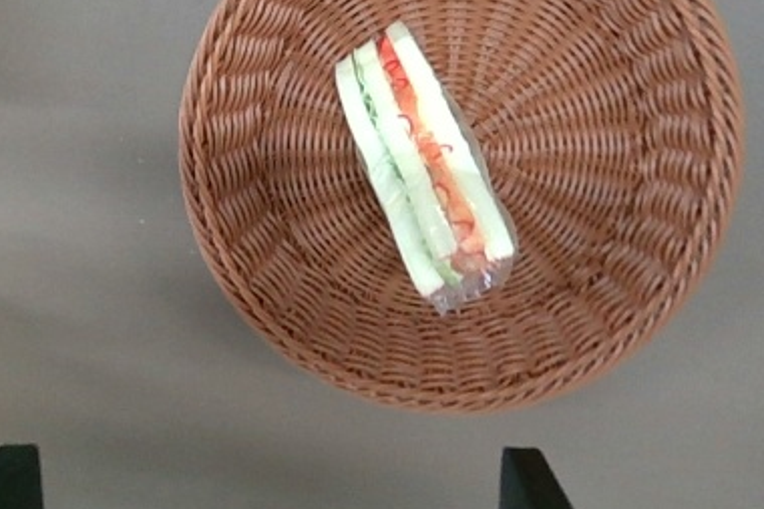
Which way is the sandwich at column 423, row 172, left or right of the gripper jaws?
right
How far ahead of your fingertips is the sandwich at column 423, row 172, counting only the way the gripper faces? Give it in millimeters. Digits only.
217
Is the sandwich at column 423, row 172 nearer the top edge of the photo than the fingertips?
yes
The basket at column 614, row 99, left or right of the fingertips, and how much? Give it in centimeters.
right by 17.0
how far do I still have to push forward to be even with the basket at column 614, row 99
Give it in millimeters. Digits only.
287
